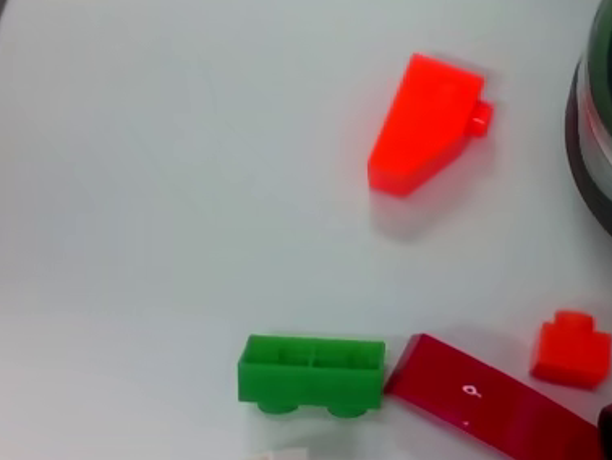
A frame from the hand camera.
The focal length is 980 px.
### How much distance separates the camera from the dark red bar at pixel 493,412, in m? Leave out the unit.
0.209

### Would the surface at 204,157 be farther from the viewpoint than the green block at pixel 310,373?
yes

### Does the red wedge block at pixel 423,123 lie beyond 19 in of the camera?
no

